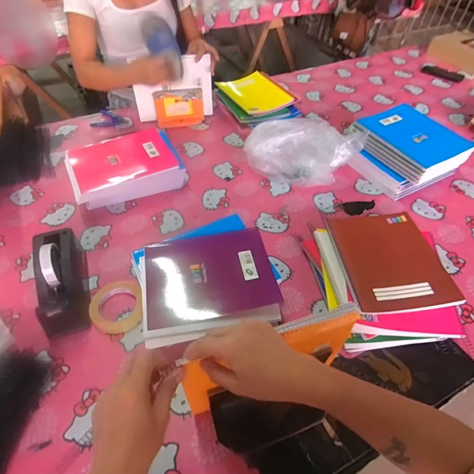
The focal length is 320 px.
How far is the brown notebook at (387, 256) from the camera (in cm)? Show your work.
Endpoints: (326, 219), (465, 301)
Physical size ≈ 35.2 cm
Size in pixels = √((465 - 326)² + (301 - 219)²) = 161 px
Distance from the camera = focal length × physical size / size in pixels = 320 × 35.2 / 161 = 70.0 cm
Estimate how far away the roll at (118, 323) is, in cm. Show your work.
Endpoints: (115, 281), (115, 335)
Physical size ≈ 10.8 cm
Size in pixels = 335 - 281 = 54 px
Distance from the camera = focal length × physical size / size in pixels = 320 × 10.8 / 54 = 64.0 cm
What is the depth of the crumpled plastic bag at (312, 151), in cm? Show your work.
Endpoints: (243, 144), (364, 144)
Physical size ≈ 35.0 cm
Size in pixels = 364 - 243 = 121 px
Distance from the camera = focal length × physical size / size in pixels = 320 × 35.0 / 121 = 92.6 cm
